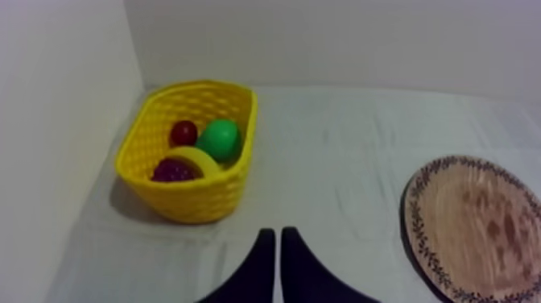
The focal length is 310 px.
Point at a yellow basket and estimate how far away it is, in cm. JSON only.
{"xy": [198, 201], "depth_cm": 36.7}
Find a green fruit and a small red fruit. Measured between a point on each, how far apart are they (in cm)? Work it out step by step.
Green fruit: at (218, 141), depth ≈ 46.5 cm
Small red fruit: at (183, 137), depth ≈ 50.3 cm
Gap across the image ≈ 6.7 cm
Depth gap = 50.3 - 46.5 = 3.8 cm
Total distance = √(gap across the image² + depth gap²) = √(6.7² + 3.8²) = 7.7 cm
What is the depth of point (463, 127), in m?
0.544
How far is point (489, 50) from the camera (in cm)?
54.3
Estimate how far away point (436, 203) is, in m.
0.419
